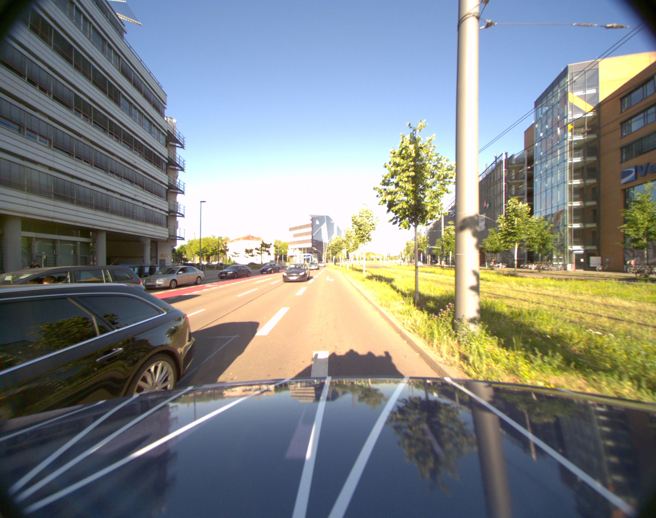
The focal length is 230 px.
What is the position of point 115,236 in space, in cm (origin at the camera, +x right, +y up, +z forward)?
(-2196, 258, 2371)

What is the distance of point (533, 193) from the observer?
47191 mm

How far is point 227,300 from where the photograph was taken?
34.4ft

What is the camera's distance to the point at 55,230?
53.6 feet

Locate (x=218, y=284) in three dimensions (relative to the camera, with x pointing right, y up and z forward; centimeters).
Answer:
(-861, -180, 1796)

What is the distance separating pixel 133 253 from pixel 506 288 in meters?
38.8

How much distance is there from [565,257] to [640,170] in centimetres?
1223

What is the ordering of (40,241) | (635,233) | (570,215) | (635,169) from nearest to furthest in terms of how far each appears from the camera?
(40,241) → (635,233) → (635,169) → (570,215)

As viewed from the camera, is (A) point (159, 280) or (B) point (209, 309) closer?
(B) point (209, 309)

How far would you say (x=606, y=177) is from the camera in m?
31.1

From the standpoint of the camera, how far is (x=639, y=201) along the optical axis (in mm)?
19456

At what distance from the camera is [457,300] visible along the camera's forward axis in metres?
3.95

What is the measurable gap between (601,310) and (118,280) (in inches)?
635

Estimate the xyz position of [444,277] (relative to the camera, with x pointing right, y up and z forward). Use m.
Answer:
(10.84, -1.46, 21.68)

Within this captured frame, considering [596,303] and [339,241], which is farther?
[339,241]

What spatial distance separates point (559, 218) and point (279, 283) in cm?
4316

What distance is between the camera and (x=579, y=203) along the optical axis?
33.0 metres

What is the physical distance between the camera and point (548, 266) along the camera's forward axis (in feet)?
115

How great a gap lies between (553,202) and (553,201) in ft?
0.67

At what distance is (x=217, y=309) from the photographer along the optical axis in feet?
28.2

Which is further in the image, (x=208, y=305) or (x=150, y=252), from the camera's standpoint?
(x=150, y=252)

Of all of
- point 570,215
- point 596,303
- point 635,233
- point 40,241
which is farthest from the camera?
point 570,215

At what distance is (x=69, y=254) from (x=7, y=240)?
181 inches
